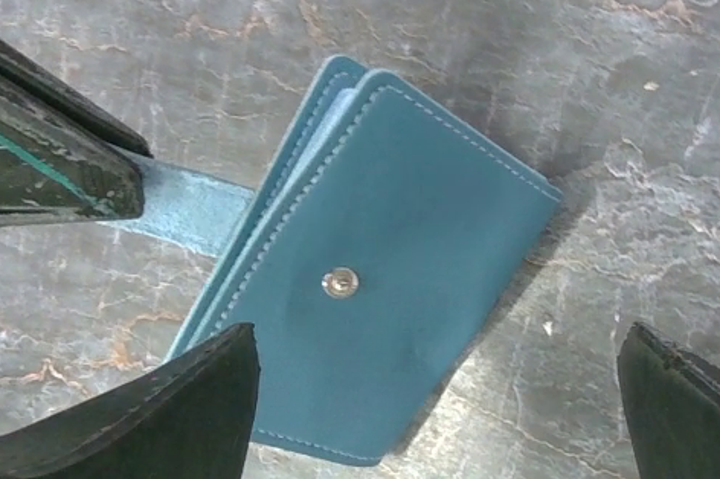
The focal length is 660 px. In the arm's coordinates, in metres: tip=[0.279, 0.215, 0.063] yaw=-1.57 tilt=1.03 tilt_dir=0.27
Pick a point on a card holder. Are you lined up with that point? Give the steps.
Card holder: at (397, 214)
Going straight down, the gripper lands at: (514, 331)
Error right in the picture ~ -0.014 m
Error up in the picture ~ 0.029 m
Picture right, in the arm's axes = (cos(yaw), sin(yaw)) = (cos(-1.57), sin(-1.57)) = (0.001, -1.000)
Picture up, in the arm's axes = (-sin(yaw), cos(yaw)) = (1.000, 0.001)
Move = error right * picture right + error up * picture up = -0.014 * (0.001, -1.000) + 0.029 * (1.000, 0.001) = (0.029, 0.014) m
Target = tip + move = (0.279, 0.215) + (0.029, 0.014) = (0.308, 0.229) m
Length of the move = sqrt(0.029**2 + 0.014**2) = 0.032 m
Lined up (within 0.02 m)? 0.032 >= 0.02, so no
